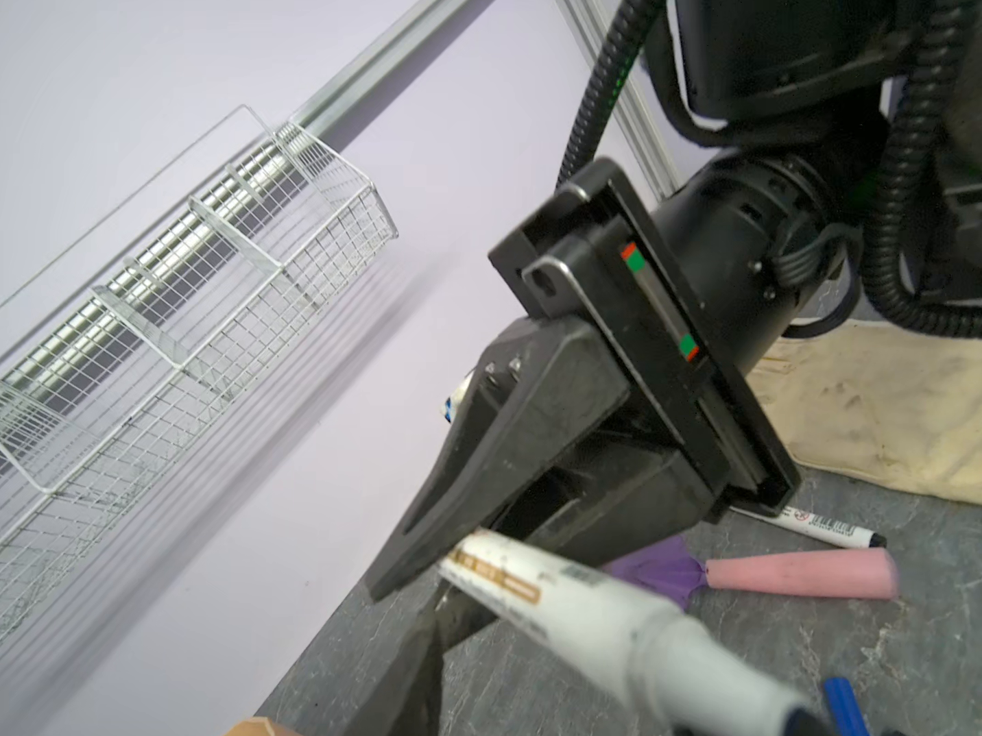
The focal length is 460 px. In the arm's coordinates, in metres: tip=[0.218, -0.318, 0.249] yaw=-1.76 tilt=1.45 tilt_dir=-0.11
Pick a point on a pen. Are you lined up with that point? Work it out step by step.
Pen: pixel (589, 615)
Spot straight below the gripper: (540, 661)
Error right in the image ≈ 0.024 m
Error up in the image ≈ -0.010 m (as if seen from straight overhead; perspective puts the point's pixel above the landing spot)
Image right, in the arm's axes = (cos(yaw), sin(yaw)) = (cos(-1.76), sin(-1.76)) = (-0.188, -0.982)
Image up, in the arm's axes = (-sin(yaw), cos(yaw)) = (0.982, -0.188)
Move = error right * image right + error up * image up = 0.024 * (-0.188, -0.982) + (-0.010) * (0.982, -0.188) = (-0.014, -0.022) m
New position = tip + move = (0.218, -0.318) + (-0.014, -0.022) = (0.204, -0.340) m
Distance to move = sqrt((-0.014)^2 + (-0.022)^2) = 0.026 m
Lined up (within 0.02 m)? 0.026 >= 0.02, so no
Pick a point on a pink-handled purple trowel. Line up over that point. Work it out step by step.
Pink-handled purple trowel: pixel (797, 573)
Spot straight below the gripper: (540, 661)
Error right in the image ≈ 0.043 m
Error up in the image ≈ 0.117 m
Image right, in the arm's axes = (cos(yaw), sin(yaw)) = (cos(-1.76), sin(-1.76)) = (-0.188, -0.982)
Image up, in the arm's axes = (-sin(yaw), cos(yaw)) = (0.982, -0.188)
Move = error right * image right + error up * image up = 0.043 * (-0.188, -0.982) + 0.117 * (0.982, -0.188) = (0.107, -0.064) m
New position = tip + move = (0.218, -0.318) + (0.107, -0.064) = (0.325, -0.382) m
Distance to move = sqrt(0.107^2 + (-0.064)^2) = 0.125 m
Already lined up (within 0.02 m)? 0.125 >= 0.02, so no
